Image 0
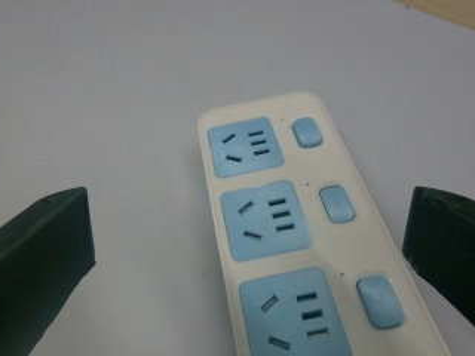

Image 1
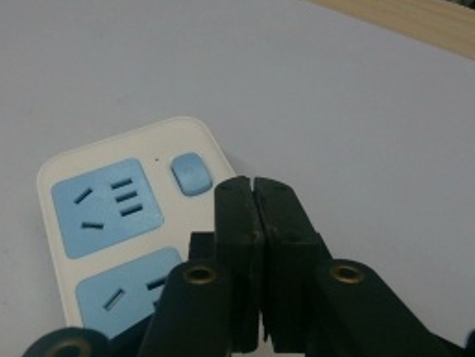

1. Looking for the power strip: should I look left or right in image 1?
left
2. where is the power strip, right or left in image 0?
right
